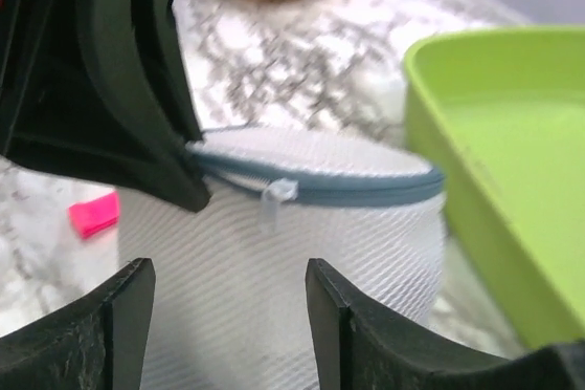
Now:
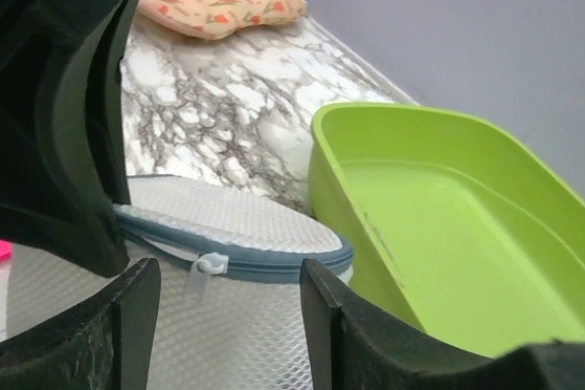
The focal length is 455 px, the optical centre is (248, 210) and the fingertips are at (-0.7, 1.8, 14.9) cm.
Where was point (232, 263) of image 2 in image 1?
[302, 190]
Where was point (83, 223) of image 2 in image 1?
[158, 161]
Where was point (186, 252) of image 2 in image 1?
[256, 182]
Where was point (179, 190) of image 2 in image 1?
[262, 135]
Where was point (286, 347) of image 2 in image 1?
[368, 275]
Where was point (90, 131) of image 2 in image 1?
[150, 74]
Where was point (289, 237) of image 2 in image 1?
[364, 162]
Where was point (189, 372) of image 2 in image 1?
[274, 300]
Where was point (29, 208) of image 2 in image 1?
[113, 153]
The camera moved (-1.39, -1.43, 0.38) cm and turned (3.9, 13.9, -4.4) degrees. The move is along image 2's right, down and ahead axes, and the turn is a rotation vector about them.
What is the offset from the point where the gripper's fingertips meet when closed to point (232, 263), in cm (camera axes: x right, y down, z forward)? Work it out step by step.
Same point in image 1: (302, 190)
Lens distortion: small
Without the rotation = (302, 190) rotated by (-3.9, -13.9, 4.4) degrees = (191, 221)
Shift in y = 221 - 263 = -42 px
Pixels from centre = 221 - 210 = 11 px
Depth = (focal length * move down - pixels from centre * move ahead) / shift = (455 * (-1.43) - 11 * 0.38) / (-42) = (-650.65 - 4.18) / (-42) = -654.83 / (-42) = 15.6 cm
Right of the camera = (x - centre x) * depth / focal length = (232 - 248) * 15.6 / 455 = -0.5 cm
Down from the camera = (y - centre y) * depth / focal length = (263 - 210) * 15.6 / 455 = 1.8 cm
Offset = (right, down, depth) - fingertips = (-0.5, 1.8, 15.6) - (-0.7, 1.8, 14.9) = (0.2, 0.0, 0.7) cm
If I closed now, would that point be between the fingertips? yes
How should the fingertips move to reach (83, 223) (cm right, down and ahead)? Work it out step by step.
Same point in image 1: (158, 161)
Lens distortion: small
Without the rotation = (158, 161) rotated by (-3.9, -13.9, 4.4) degrees = (39, 178)
Shift in y = 178 - 223 = -45 px
Pixels from centre = 178 - 210 = -32 px
Depth = (focal length * move down - pixels from centre * move ahead) / shift = (455 * (-1.43) - (-32) * 0.38) / (-45) = (-650.65 - (-12.16)) / (-45) = -638.49 / (-45) = 14.2 cm
Right of the camera = (x - centre x) * depth / focal length = (83 - 248) * 14.2 / 455 = -5.1 cm
Down from the camera = (y - centre y) * depth / focal length = (223 - 210) * 14.2 / 455 = 0.4 cm
Offset = (right, down, depth) - fingertips = (-5.1, 0.4, 14.2) - (-0.7, 1.8, 14.9) = (-4.4, -1.4, -0.7) cm
If I closed now, would that point be between the fingertips? maybe
